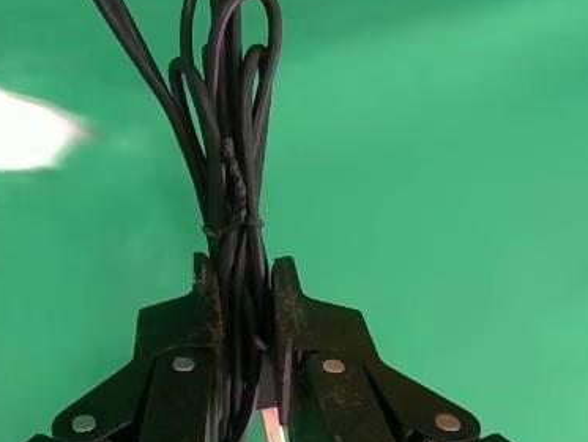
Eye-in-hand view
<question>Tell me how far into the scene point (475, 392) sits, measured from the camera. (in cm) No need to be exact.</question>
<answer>33cm</answer>
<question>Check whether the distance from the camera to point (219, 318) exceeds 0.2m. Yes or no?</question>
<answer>no</answer>
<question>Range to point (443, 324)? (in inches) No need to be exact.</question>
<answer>13in</answer>
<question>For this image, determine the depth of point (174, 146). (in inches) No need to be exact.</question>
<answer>11in</answer>
